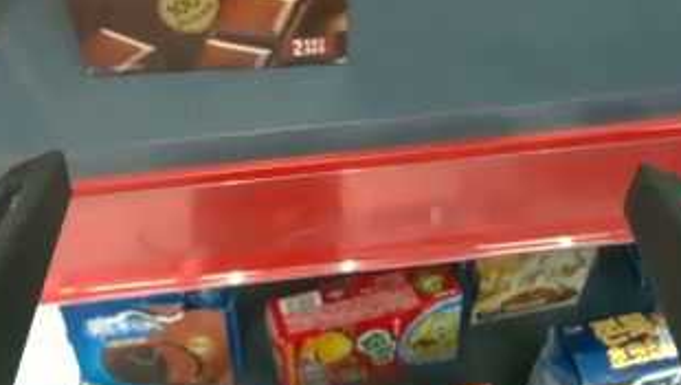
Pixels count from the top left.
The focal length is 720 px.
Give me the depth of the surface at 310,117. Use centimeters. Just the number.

22.2

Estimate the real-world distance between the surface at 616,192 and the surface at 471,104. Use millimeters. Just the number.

56

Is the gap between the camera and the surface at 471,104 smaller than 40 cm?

yep

